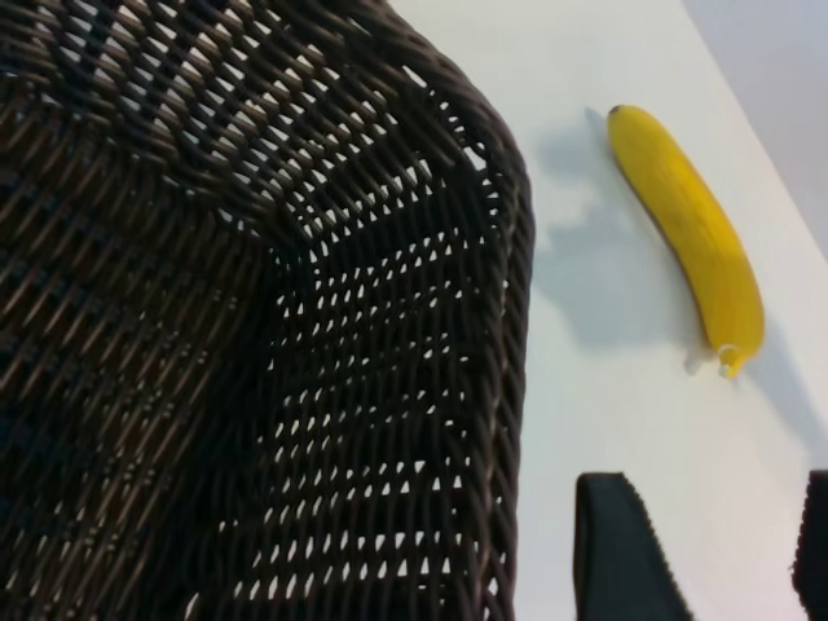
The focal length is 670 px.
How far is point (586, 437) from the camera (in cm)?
34.7
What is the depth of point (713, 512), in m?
0.39
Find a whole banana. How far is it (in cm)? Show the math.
Position in the image: (687, 220)
Edges: (630, 105), (755, 356)
Size in the image = √((755 - 630)² + (356 - 105)²) = 280 px
True size ≈ 17.9 cm
Depth = focal length · true size / size in the image = 670 · 17.9 / 280 = 42.8 cm
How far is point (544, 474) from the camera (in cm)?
32.1
